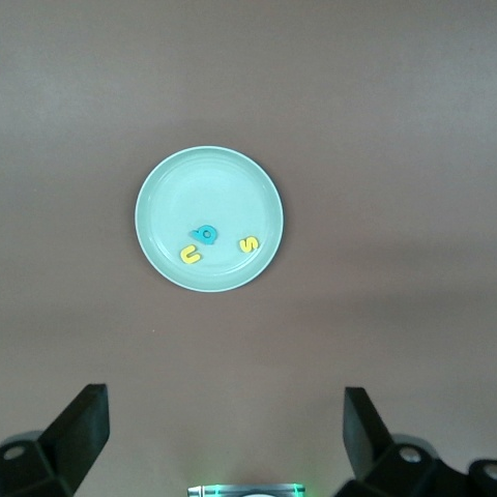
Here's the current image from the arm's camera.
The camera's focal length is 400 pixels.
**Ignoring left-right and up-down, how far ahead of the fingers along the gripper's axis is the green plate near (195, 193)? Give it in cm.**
40.0cm along the approach axis.

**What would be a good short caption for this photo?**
Three small letters on a round plate

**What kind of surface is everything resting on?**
A plain, smooth greyish-brown surface

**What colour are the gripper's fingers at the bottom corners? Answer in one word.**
Black

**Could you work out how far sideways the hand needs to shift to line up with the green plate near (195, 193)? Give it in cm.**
Maybe 6.9cm to the left.

